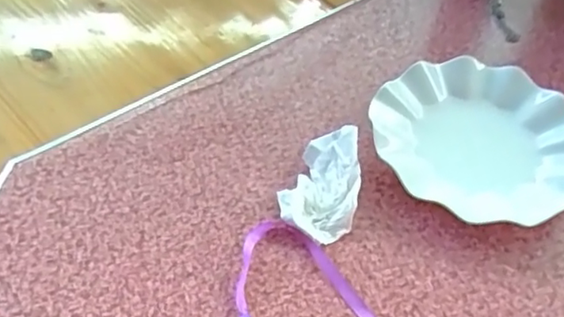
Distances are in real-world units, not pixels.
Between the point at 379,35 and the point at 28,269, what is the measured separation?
0.390 m

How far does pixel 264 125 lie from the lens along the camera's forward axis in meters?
0.522

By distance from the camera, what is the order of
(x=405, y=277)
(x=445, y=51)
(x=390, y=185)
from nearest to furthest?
(x=405, y=277) < (x=390, y=185) < (x=445, y=51)

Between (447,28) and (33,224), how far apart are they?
1.421 feet

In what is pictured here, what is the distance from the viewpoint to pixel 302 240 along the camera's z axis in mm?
444

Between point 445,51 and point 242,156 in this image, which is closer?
point 242,156

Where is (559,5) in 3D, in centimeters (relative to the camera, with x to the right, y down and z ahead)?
(31.3, -17.3, 65.1)

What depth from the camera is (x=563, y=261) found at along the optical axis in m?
0.437

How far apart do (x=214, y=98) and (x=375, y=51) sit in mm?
170

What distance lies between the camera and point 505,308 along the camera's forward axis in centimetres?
41.1

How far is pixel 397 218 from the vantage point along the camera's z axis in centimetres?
46.2

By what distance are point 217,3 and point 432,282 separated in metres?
0.463

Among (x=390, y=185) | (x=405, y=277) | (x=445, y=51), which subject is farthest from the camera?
(x=445, y=51)

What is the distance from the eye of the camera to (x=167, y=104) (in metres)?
0.534

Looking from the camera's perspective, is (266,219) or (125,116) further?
(125,116)

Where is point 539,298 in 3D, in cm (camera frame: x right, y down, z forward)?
(18.8, 10.2, 41.7)

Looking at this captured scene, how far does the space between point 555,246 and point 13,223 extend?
0.412 meters

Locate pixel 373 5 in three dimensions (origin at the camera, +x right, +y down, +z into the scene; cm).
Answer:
(9.9, -16.3, 63.5)

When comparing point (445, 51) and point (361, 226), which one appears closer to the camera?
point (361, 226)

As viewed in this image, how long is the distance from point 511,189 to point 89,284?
32.9 cm

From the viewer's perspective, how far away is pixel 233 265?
0.432 metres

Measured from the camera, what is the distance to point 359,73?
1.859 ft

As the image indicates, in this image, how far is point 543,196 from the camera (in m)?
0.458
